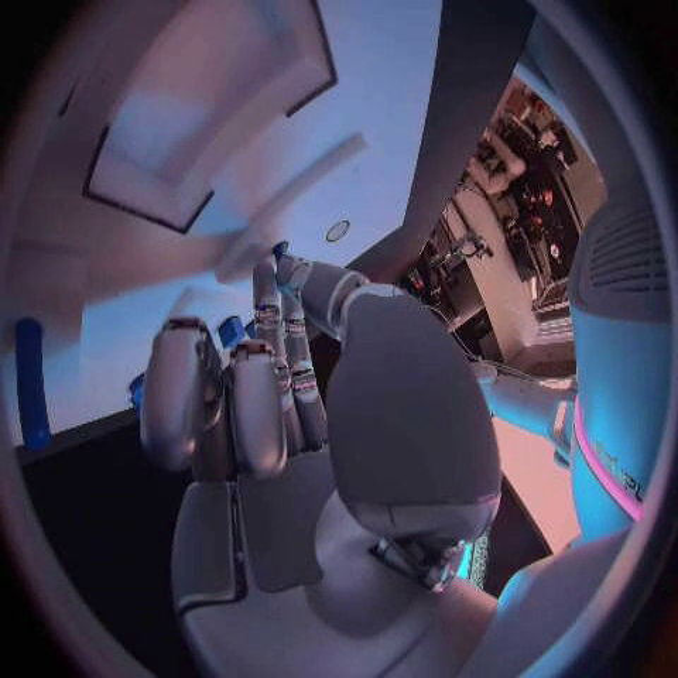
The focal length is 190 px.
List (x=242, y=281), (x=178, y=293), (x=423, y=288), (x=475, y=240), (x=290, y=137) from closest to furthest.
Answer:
(x=290, y=137) < (x=178, y=293) < (x=242, y=281) < (x=423, y=288) < (x=475, y=240)

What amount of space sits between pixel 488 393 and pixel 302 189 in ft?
1.74

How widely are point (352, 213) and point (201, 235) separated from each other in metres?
0.11

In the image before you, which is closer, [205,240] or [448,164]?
[205,240]

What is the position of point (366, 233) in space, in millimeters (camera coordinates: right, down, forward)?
(35, -91, 193)

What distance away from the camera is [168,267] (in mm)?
76

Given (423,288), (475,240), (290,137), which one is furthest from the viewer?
(475,240)

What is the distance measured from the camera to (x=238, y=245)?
9.9 cm

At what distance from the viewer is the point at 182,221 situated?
1.89 inches

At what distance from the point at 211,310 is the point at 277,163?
0.345 ft

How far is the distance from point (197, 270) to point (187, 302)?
0.03 metres

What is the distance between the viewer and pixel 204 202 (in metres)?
0.05

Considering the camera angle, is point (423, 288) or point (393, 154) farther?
point (423, 288)

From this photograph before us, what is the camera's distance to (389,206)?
0.548 ft

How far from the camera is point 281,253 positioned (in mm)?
118

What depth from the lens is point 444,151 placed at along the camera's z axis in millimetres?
122

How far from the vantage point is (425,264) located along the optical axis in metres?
0.53

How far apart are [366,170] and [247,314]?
0.483 feet

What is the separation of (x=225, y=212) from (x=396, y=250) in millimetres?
312

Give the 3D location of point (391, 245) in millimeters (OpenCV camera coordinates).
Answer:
(93, -120, 284)

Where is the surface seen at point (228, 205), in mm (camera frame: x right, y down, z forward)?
(-51, -51, 74)

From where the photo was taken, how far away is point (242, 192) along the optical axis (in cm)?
7.3

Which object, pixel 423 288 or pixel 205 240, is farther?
pixel 423 288
